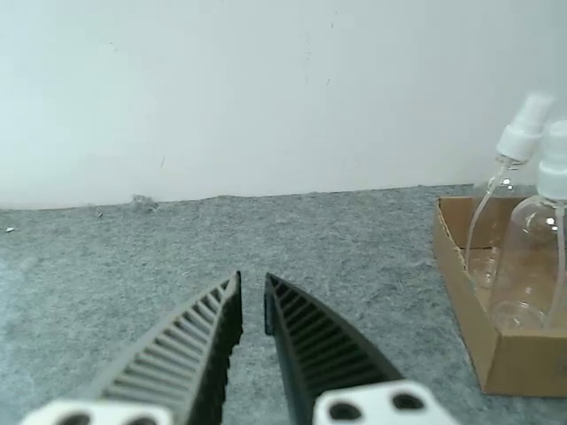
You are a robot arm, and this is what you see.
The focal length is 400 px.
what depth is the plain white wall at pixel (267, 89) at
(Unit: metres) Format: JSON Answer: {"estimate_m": 0.435}
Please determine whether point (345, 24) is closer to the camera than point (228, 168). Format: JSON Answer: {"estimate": true}
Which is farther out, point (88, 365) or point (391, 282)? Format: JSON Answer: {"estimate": "point (391, 282)"}
